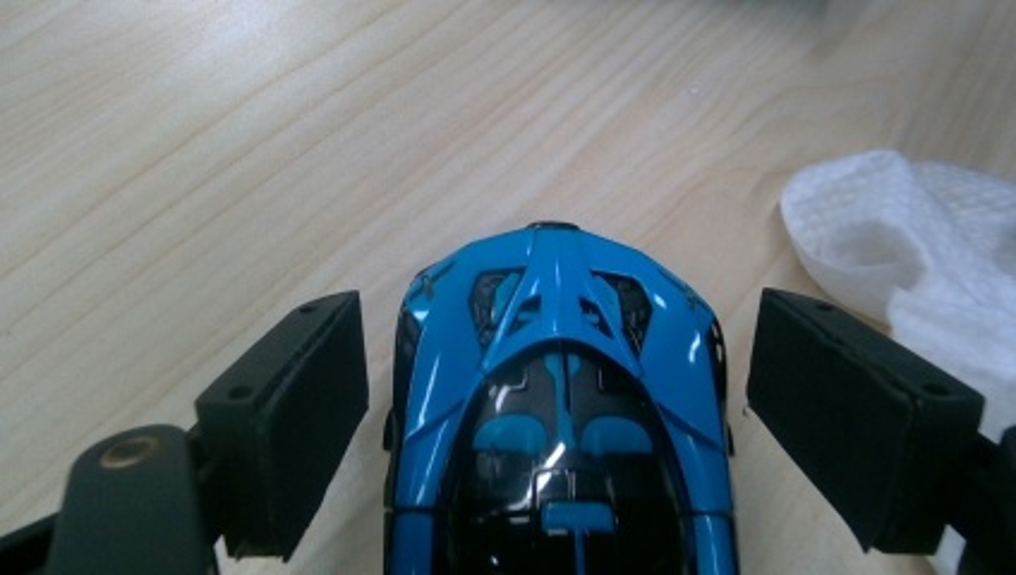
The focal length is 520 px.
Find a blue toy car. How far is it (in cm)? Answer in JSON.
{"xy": [559, 437], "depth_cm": 9.6}
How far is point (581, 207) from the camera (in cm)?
14.2
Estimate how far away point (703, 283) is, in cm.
13.7
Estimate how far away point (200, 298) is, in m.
0.13
